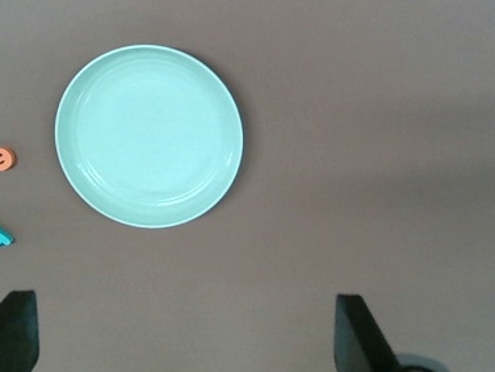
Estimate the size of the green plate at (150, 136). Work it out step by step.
Actual size ≈ 19.9 cm
Opposite edges: (55, 136), (243, 136)
Apparent size = 243 - 55 = 188 px
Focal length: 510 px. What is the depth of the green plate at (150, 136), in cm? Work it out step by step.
Depth = focal length * actual size / apparent size = 510 * 19.9 / 188 = 54.0 cm
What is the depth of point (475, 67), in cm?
53.2
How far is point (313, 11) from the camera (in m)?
0.526
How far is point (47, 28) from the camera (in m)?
0.539
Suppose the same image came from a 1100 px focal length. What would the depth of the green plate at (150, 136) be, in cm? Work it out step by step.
Depth = focal length * actual size / apparent size = 1100 * 19.9 / 188 = 116.4 cm
